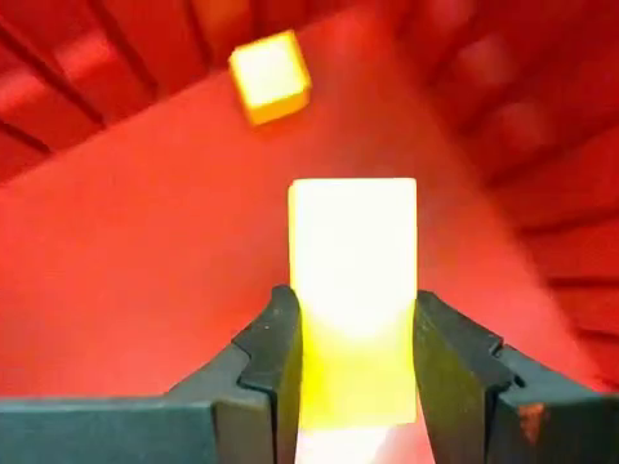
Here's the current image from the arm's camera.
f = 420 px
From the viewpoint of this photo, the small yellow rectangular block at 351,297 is 0.097 metres away.
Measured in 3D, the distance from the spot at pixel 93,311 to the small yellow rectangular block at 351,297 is 0.159 metres.
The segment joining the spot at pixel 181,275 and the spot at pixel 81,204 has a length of 0.061 metres.
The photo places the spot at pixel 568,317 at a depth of 0.219 metres.
